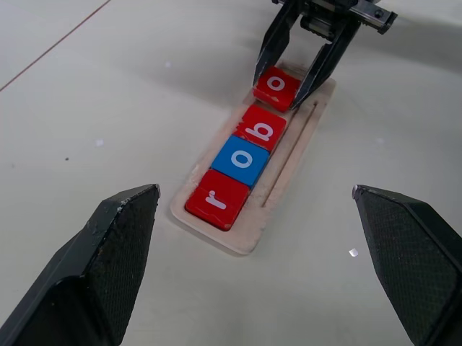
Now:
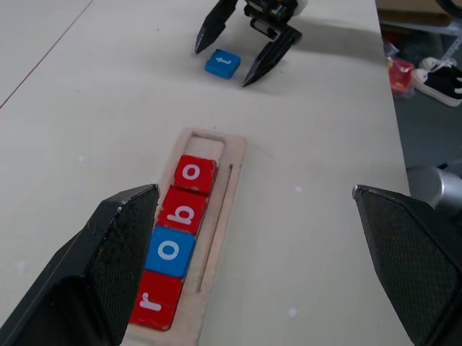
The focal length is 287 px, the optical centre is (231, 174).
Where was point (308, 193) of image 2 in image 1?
[392, 147]
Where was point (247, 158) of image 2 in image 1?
[332, 100]
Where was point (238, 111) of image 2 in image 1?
hidden
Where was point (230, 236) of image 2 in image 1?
[303, 166]
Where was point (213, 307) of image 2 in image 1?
[274, 224]
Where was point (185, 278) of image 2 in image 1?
[252, 190]
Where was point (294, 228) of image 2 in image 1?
[370, 175]
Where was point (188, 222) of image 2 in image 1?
[265, 140]
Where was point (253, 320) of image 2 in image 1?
[312, 247]
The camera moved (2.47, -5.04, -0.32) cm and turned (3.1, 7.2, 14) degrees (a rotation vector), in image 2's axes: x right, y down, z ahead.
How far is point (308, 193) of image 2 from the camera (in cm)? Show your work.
Match in image 1: (392, 147)
Lens distortion: small
With the camera's turn undone = (392, 147) rotated by (-3.1, -7.2, -14) degrees = (338, 132)
Disparity in y = 132 - 193 = -61 px
Pixels from centre = 132 - 174 = -42 px
Depth = (focal length * move down - pixels from centre * move ahead) / disparity = (287 * (-5.04) - (-42) * (-0.32)) / (-61) = (-1446.48 - 13.44) / (-61) = -1459.92 / (-61) = 23.9 cm
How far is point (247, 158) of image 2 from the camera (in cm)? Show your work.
Match in image 1: (332, 100)
Lens distortion: small
With the camera's turn undone = (332, 100) rotated by (-3.1, -7.2, -14) degrees = (274, 101)
Disparity in y = 101 - 158 = -57 px
Pixels from centre = 101 - 174 = -73 px
Depth = (focal length * move down - pixels from centre * move ahead) / disparity = (287 * (-5.04) - (-73) * (-0.32)) / (-57) = (-1446.48 - 23.36) / (-57) = -1469.84 / (-57) = 25.8 cm
